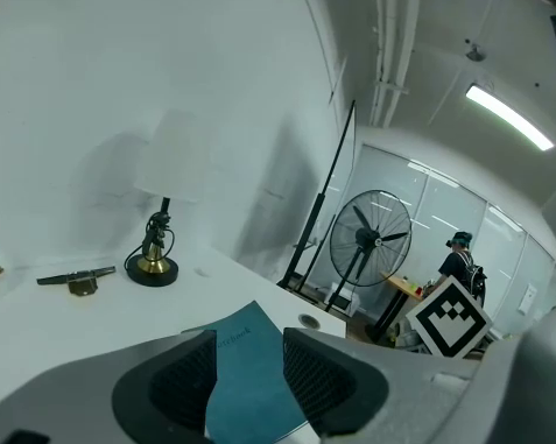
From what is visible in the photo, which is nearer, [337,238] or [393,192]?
[337,238]

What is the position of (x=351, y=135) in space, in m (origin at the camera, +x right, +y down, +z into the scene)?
(0.516, -0.601, 1.156)

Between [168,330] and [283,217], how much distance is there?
1.250m

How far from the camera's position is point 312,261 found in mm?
2144

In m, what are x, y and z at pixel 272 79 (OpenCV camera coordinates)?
(-0.009, -0.644, 0.693)

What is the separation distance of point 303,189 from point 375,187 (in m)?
1.639

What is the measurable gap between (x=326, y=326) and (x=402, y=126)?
340.0cm

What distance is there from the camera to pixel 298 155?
127.6cm

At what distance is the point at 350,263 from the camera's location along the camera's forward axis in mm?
1445

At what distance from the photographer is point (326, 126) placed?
1682 millimetres

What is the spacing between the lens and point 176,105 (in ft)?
1.248

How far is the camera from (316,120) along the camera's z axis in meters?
1.354

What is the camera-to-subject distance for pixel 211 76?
17.13 inches

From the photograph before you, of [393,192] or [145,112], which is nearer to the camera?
[145,112]

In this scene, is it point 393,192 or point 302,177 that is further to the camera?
point 393,192

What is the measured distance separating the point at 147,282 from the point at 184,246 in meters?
0.261

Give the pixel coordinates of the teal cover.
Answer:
[250, 389]

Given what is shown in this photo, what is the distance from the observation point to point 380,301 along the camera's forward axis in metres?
2.408
